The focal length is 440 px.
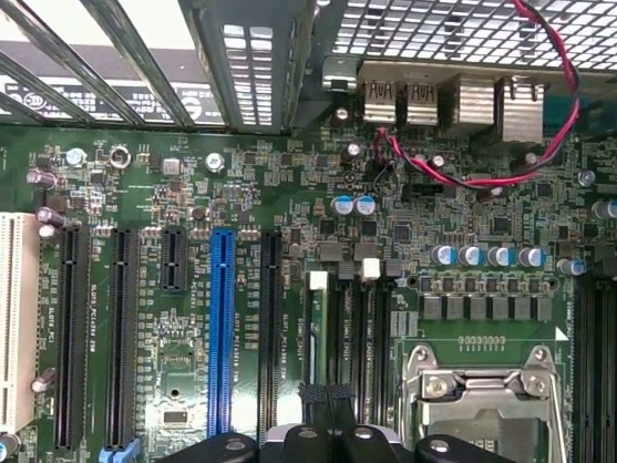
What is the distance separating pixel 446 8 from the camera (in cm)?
12.6

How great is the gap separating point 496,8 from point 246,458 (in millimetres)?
134

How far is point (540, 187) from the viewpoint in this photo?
202 millimetres

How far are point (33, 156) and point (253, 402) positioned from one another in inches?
5.57

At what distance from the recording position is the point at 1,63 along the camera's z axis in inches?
4.88

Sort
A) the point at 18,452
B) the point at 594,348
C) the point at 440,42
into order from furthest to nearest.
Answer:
the point at 594,348 → the point at 18,452 → the point at 440,42

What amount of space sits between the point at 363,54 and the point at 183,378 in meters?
0.15

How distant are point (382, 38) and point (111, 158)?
0.398ft

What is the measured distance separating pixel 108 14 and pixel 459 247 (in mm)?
162

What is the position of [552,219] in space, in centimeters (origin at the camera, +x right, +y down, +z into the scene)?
(11.3, -0.5, 20.3)

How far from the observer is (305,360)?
0.618 ft

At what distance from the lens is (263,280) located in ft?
0.61

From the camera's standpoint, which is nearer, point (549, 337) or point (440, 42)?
point (440, 42)

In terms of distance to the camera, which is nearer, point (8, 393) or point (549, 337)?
point (8, 393)

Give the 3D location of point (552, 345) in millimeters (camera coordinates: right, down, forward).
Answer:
(113, 53, 201)

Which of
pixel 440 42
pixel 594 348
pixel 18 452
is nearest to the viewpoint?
pixel 440 42

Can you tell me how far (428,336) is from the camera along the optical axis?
0.20 m

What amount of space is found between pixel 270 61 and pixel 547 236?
156mm

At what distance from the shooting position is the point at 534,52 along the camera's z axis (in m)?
0.15

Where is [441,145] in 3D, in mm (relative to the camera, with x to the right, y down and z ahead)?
(60, -39, 199)

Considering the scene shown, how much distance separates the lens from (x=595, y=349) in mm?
202

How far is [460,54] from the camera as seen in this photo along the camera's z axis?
158mm

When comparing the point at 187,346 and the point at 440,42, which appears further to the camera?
the point at 187,346
